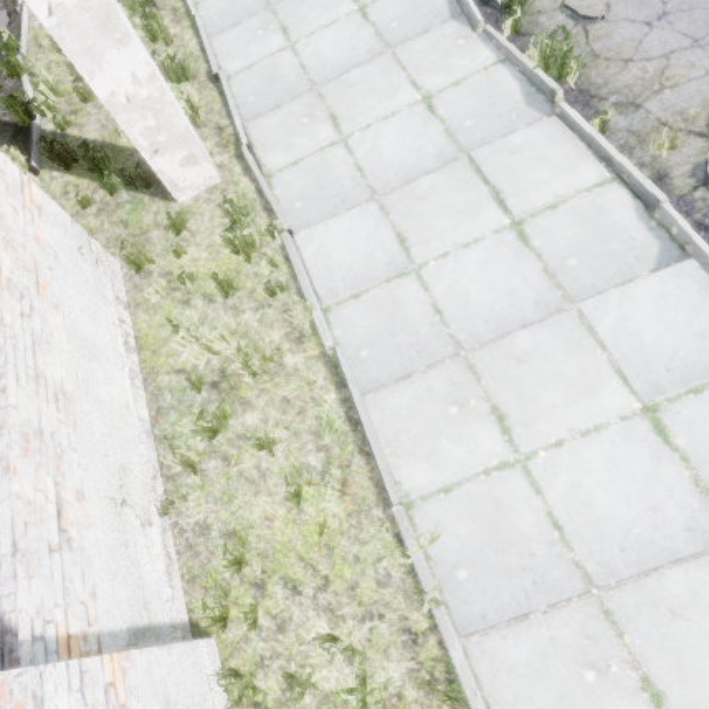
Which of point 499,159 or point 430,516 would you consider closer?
point 430,516

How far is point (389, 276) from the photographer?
5.22 m

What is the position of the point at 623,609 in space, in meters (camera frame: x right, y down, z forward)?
(1.79, 1.72, 3.85)

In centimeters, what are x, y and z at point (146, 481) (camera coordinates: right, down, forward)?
(-187, 113, 455)

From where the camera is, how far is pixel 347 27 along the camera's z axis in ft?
22.4

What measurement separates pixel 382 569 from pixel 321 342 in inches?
81.4

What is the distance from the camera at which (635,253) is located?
4847 mm

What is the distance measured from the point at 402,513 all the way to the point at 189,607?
197cm

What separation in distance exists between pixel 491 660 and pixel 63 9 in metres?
6.02

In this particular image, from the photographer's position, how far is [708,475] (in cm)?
408

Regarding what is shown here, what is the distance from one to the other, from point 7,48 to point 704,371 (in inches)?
419

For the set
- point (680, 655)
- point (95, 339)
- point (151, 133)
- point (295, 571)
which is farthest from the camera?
point (151, 133)

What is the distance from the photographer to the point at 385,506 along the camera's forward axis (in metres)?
4.39

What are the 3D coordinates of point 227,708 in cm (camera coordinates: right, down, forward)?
(-91, 248, 367)

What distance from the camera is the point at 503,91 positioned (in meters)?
5.87

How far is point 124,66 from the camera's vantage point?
467 cm

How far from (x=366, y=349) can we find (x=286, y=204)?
6.77ft

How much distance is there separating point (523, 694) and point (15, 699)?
3.12 meters

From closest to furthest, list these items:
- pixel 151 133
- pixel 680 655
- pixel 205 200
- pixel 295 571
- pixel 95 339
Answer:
pixel 680 655 < pixel 295 571 < pixel 95 339 < pixel 151 133 < pixel 205 200

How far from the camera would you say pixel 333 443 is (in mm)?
4676

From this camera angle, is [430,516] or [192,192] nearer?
[430,516]

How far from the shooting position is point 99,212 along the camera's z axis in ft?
21.2

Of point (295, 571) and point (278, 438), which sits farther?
point (278, 438)
